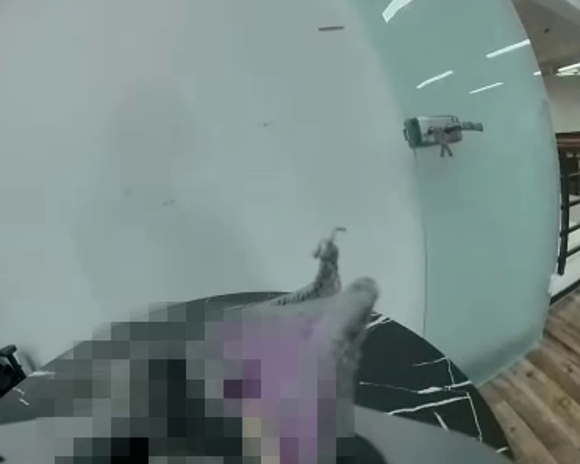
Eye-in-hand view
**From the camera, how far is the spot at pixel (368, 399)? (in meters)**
0.220 m

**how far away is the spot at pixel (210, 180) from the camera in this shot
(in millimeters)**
709 mm

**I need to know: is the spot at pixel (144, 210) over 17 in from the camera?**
Yes

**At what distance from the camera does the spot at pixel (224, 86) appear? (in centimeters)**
67.8 cm

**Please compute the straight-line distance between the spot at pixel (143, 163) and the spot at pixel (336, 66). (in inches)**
27.1 in

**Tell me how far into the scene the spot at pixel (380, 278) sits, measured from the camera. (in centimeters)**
81.5 cm

